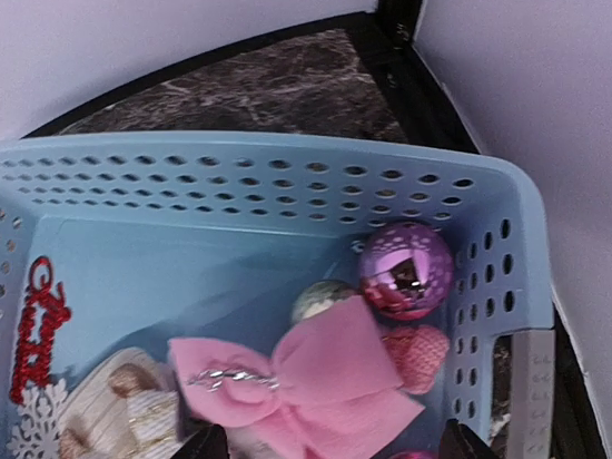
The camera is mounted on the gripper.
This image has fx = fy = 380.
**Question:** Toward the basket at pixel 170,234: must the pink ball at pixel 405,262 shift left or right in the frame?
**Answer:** left

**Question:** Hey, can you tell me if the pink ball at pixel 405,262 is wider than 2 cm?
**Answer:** yes

